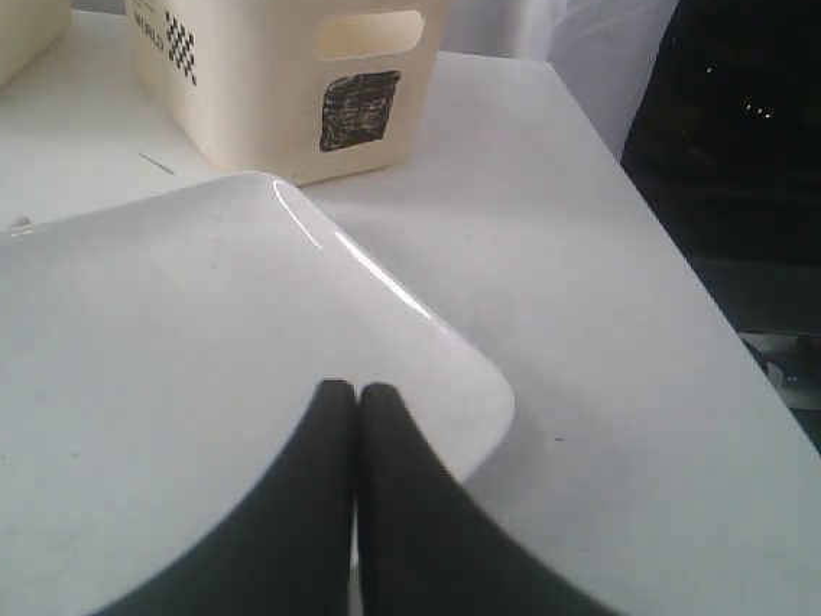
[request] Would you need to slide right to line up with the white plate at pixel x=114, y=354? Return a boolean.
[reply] False
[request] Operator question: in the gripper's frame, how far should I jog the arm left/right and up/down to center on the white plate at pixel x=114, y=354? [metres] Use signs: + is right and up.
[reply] -0.116, -0.100
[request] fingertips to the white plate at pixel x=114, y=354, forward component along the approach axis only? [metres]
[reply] 0.204
